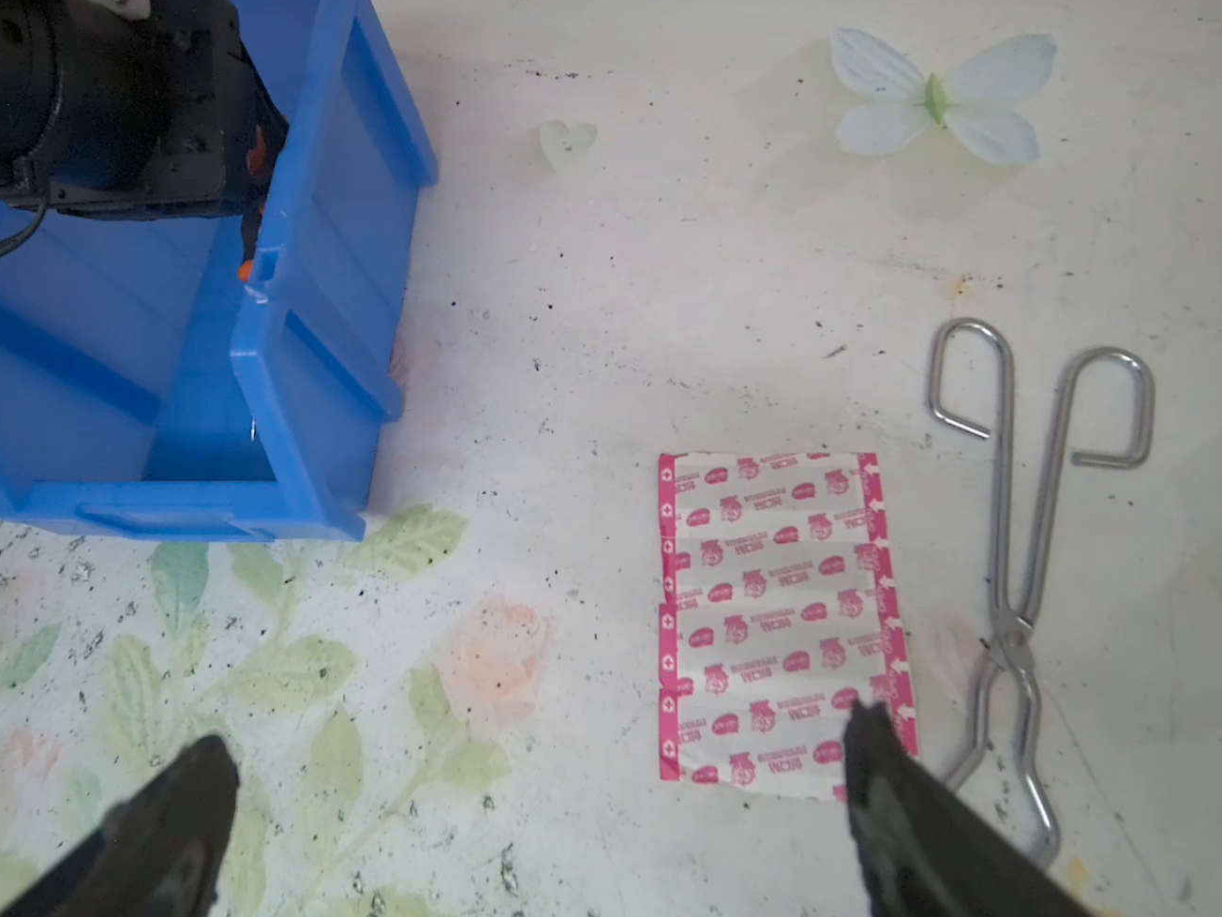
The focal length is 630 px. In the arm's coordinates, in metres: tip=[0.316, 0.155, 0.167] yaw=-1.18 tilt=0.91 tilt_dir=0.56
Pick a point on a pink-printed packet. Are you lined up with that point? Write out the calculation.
Pink-printed packet: pixel (778, 618)
Going straight down, the gripper lands at: (626, 730)
Error right in the image: about 0.059 m
Error up in the image: about 0.036 m
Image right, in the arm's axes = (cos(yaw), sin(yaw)) = (cos(-1.18), sin(-1.18)) = (0.381, -0.925)
Image up, in the arm's axes = (-sin(yaw), cos(yaw)) = (0.925, 0.381)
Move = error right * image right + error up * image up = 0.059 * (0.381, -0.925) + 0.036 * (0.925, 0.381) = (0.056, -0.041) m
Target = tip + move = (0.316, 0.155) + (0.056, -0.041) = (0.372, 0.114) m
Length of the move = sqrt(0.056^2 + (-0.041)^2) = 0.069 m
Lined up (within 0.02 m)? 0.069 >= 0.02, so no
